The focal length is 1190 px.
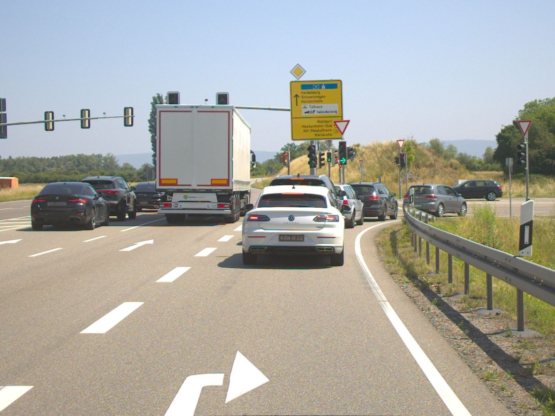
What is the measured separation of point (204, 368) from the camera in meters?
9.69

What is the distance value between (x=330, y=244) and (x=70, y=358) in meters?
10.6

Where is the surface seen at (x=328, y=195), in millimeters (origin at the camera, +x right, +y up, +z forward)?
(892, 215, 20906)

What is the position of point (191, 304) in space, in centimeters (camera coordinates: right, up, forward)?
(-106, -117, 1464)

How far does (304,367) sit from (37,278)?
916 cm

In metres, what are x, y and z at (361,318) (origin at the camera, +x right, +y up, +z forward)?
(0.93, -1.21, 13.14)

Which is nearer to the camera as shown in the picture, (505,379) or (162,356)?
(505,379)

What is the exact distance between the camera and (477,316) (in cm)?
1376

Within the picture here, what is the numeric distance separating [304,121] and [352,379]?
168 ft

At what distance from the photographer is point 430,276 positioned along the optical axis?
1943 centimetres

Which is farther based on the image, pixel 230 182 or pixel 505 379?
pixel 230 182

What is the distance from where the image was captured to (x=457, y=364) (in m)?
9.96

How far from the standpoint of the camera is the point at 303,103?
60128mm

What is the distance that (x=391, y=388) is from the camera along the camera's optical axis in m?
8.79

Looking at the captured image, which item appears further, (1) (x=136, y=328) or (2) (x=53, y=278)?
(2) (x=53, y=278)

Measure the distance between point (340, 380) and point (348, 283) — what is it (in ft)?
28.5

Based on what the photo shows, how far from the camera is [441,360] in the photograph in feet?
33.4

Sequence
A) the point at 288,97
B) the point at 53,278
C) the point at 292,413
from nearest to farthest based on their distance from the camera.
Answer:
the point at 292,413
the point at 53,278
the point at 288,97

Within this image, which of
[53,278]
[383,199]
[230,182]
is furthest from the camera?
[383,199]

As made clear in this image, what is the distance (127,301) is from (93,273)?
13.9 feet

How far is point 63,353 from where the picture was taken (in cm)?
1054

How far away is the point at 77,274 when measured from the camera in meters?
19.1

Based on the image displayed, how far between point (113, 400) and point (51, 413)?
0.56 metres
